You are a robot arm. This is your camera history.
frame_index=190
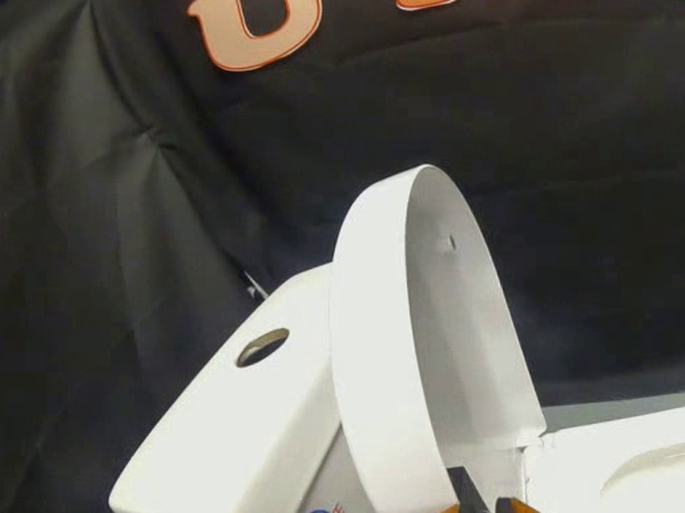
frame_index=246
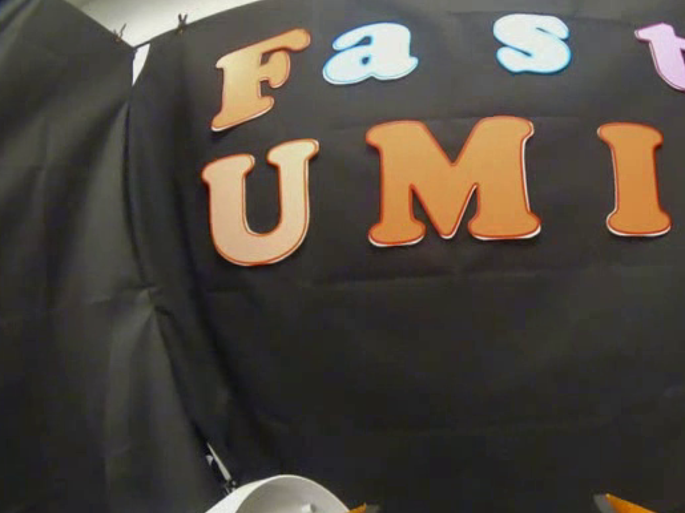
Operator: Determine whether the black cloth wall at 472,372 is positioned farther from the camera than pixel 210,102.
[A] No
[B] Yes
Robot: [A]
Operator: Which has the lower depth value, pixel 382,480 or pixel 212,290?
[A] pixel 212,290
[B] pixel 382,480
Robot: [B]
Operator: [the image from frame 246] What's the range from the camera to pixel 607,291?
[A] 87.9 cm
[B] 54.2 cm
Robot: [A]
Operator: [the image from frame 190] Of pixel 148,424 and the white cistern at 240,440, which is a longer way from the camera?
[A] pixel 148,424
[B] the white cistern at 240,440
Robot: [A]
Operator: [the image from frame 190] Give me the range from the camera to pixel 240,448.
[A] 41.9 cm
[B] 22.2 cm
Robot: [B]
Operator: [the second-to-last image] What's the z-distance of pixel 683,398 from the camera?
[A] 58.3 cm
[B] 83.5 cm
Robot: [B]
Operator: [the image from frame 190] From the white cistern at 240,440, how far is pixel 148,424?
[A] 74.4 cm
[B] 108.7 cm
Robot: [A]
